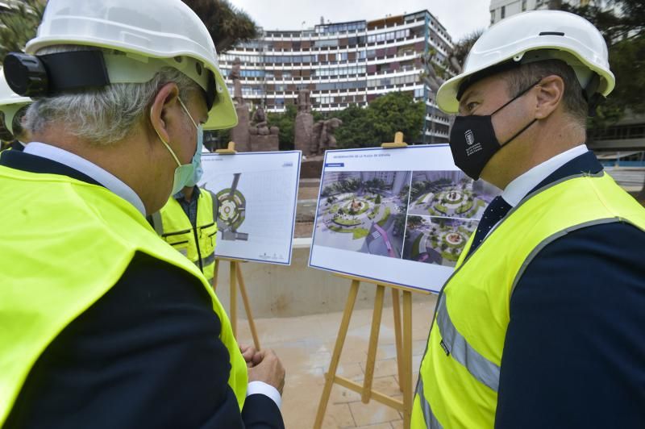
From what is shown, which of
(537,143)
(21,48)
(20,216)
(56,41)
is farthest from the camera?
(21,48)

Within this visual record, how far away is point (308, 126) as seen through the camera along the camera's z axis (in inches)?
704

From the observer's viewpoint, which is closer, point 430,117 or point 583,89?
point 583,89

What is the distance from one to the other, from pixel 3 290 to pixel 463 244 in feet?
6.71

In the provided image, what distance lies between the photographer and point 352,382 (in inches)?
84.7

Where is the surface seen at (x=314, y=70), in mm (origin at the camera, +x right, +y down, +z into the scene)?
(-1468, -27585, 63469)

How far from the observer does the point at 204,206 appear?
2553 mm

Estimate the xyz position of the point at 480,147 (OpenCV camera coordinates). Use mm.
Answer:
(591, -253, 1242)

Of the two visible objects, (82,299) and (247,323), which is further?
(247,323)

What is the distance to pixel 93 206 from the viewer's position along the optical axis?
0.64 m

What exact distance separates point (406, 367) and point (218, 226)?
1.92m

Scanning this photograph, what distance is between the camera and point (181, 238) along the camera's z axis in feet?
7.77

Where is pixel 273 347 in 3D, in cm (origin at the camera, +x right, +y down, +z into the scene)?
(-48, 131, 325)

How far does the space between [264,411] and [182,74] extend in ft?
3.11

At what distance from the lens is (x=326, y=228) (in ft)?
8.09

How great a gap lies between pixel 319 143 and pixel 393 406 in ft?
54.7

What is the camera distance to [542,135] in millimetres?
1105

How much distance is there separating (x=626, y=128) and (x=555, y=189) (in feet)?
145

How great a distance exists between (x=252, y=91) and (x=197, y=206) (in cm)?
6489

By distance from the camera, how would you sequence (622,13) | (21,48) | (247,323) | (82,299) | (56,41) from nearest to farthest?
(82,299), (56,41), (247,323), (21,48), (622,13)

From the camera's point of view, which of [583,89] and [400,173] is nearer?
[583,89]

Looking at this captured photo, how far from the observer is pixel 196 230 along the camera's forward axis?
2445 mm

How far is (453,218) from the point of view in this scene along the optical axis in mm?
2115
